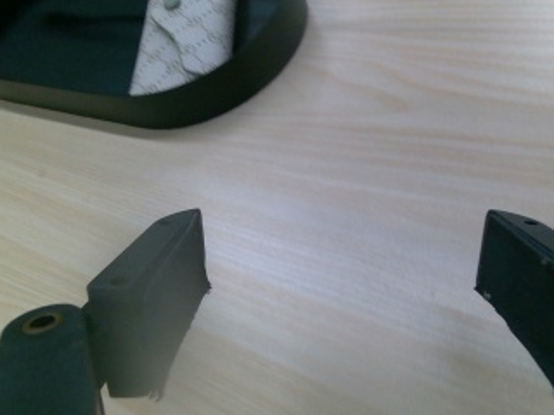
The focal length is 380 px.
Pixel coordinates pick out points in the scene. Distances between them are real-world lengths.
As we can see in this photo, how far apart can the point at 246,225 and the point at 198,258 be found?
0.082 metres

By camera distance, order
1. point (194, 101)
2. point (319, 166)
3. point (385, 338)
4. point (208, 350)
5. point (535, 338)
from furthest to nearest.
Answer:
1. point (194, 101)
2. point (319, 166)
3. point (208, 350)
4. point (385, 338)
5. point (535, 338)

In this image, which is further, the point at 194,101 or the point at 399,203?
the point at 194,101

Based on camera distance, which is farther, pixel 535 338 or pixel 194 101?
pixel 194 101

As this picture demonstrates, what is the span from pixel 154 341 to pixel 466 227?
0.125 m

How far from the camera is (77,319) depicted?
0.066m

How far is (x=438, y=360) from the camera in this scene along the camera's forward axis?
0.426 feet

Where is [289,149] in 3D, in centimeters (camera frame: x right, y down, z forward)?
(0.7, -3.0, 19.2)

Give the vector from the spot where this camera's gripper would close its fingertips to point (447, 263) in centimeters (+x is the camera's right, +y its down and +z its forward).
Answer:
(4.9, 1.6, 3.2)

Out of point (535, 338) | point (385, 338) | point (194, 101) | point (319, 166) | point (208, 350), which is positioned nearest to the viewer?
point (535, 338)

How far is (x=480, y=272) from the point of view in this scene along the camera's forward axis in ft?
0.322

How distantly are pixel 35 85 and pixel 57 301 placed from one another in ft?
0.445

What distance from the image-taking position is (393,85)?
7.45 inches

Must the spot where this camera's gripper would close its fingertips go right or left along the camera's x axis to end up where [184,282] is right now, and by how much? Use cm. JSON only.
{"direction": "left", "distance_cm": 3.9}

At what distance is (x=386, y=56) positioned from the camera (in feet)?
0.654

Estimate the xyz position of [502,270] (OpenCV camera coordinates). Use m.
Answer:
(0.054, 0.015, 0.085)

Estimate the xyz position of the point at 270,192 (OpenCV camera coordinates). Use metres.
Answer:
(-0.002, -0.007, 0.184)

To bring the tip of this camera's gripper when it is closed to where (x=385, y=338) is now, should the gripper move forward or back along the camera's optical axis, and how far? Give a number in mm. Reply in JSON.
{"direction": "forward", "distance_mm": 28}

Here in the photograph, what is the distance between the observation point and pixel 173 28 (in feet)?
0.783

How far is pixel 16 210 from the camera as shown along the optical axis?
0.238 meters

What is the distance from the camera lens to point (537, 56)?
0.170 meters

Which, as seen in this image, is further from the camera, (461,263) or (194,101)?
(194,101)

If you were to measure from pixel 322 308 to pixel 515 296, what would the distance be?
82mm

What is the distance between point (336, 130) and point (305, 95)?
3.1 cm

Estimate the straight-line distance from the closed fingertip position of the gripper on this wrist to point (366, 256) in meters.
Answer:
0.050

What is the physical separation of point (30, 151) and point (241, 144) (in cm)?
15.4

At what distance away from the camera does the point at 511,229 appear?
0.082 m
